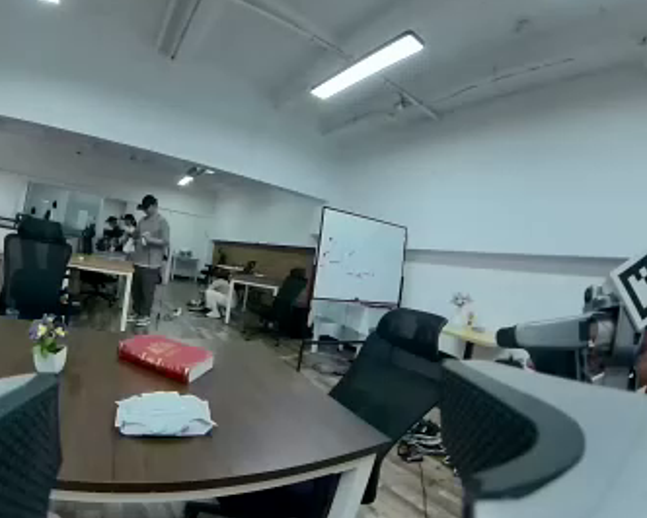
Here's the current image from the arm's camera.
Operator: Which of point (351,476) or point (304,318) is the shorter distance from the camera?
Robot: point (351,476)
Operator: Of point (269,217) and point (423,404), which is a longer way from the camera?
Robot: point (269,217)
Operator: Point (394,28) vs point (468,380): is the first one nearer the camera?
Robot: no
Operator: Estimate depth: point (188,129). Measure in feet. A rough figure will do. Spell it out.
Robot: ten feet
Operator: How far are point (394,28) and point (269,217) from each other (feet)? A rough figure will do. Spell it out.
Robot: fourteen feet
